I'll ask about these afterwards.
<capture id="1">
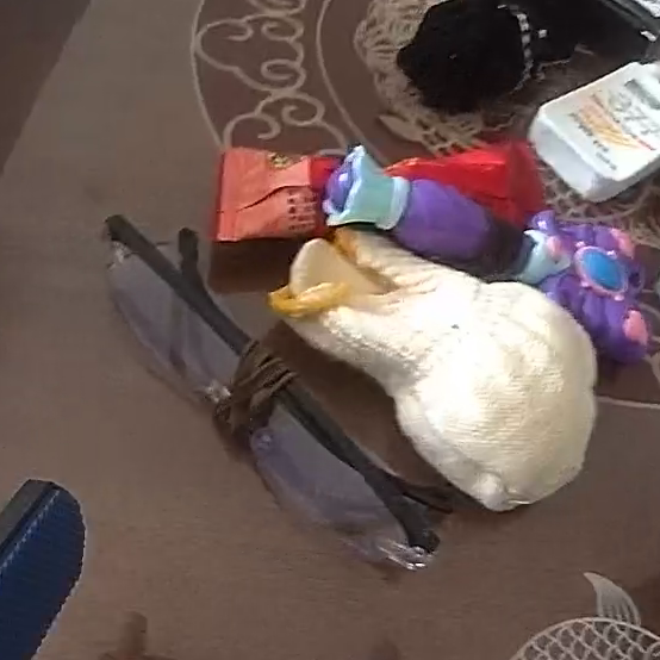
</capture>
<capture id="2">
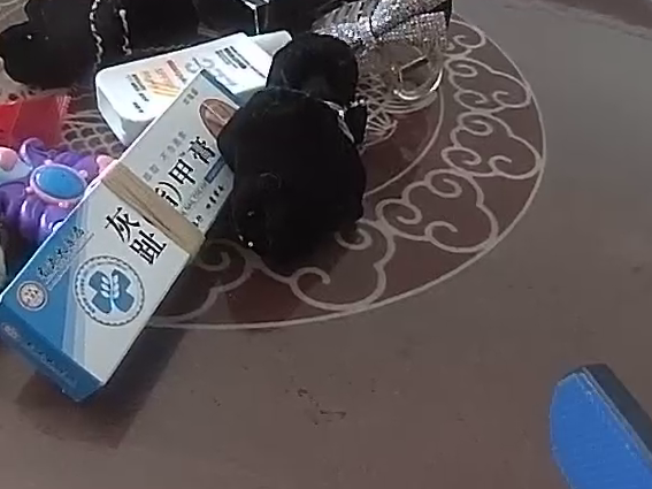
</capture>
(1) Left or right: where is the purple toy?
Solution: left
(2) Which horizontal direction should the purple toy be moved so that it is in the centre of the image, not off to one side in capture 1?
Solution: left
